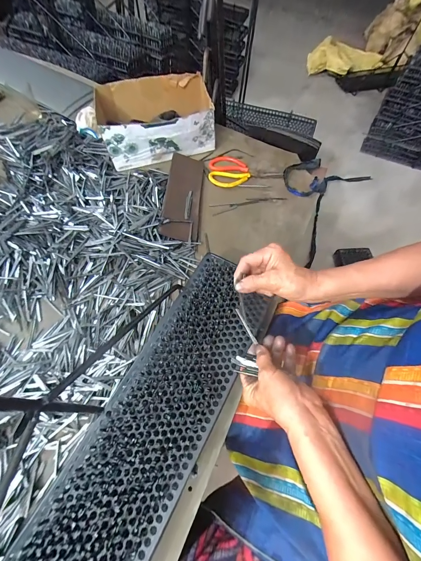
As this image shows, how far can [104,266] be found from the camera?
0.532 metres

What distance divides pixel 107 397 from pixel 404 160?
1.739 meters

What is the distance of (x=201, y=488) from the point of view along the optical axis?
1.218 feet

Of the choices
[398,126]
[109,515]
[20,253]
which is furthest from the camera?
[398,126]

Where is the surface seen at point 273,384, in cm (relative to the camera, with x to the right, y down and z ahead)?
(7.5, 12.5, 30.6)

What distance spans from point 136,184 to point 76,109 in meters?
0.467

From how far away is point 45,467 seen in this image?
1.250ft

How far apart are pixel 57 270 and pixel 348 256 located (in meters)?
1.090

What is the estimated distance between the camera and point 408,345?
0.833 feet

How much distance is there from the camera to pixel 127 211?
579 millimetres

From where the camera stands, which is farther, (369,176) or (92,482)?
(369,176)

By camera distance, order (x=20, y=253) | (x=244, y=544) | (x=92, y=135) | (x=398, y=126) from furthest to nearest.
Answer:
(x=398, y=126) > (x=92, y=135) > (x=20, y=253) > (x=244, y=544)

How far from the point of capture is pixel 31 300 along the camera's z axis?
1.625ft

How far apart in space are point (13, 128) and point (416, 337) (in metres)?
1.027

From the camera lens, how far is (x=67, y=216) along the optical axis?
585 mm

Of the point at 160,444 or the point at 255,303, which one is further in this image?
the point at 255,303

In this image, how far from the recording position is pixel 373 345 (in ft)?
1.033

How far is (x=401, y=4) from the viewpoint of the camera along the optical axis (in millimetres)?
1472

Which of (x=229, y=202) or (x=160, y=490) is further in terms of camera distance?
(x=229, y=202)

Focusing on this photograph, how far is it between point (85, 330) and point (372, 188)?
1.534 metres

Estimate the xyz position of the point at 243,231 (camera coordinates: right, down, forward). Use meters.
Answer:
(0.075, -0.113, 0.583)

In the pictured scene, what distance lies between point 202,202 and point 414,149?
134.4 centimetres

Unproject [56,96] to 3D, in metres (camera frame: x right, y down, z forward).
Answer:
(-0.523, -0.625, 0.865)
